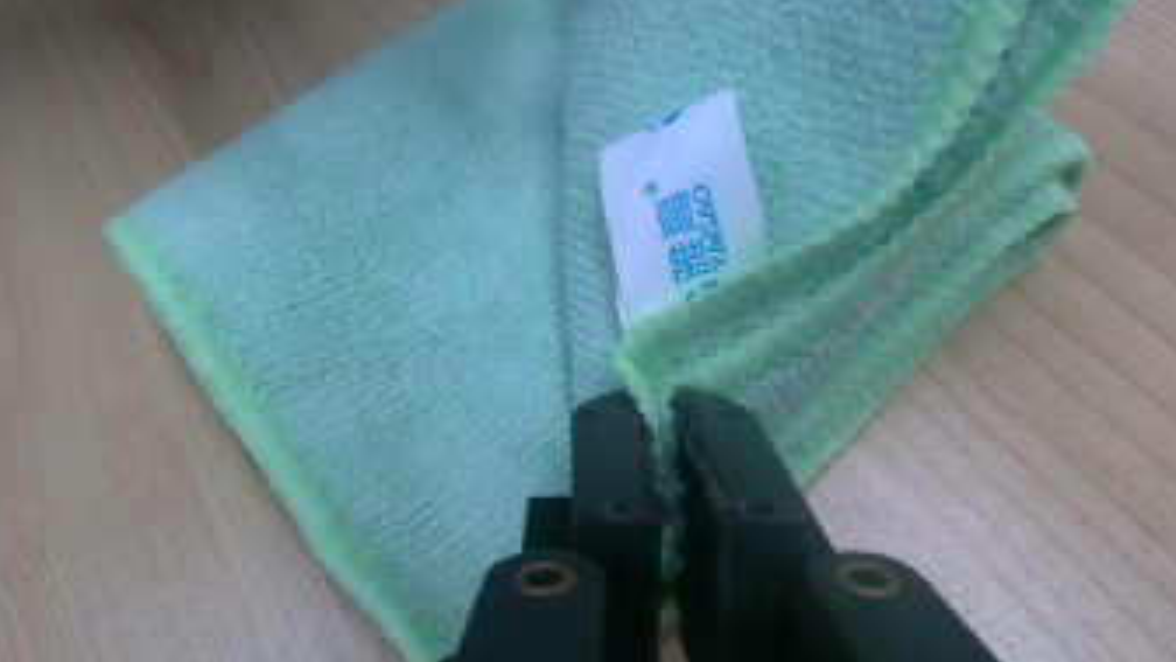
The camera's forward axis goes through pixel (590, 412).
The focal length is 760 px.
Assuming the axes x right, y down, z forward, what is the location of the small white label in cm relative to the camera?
[1.3, -2.9, 10.5]
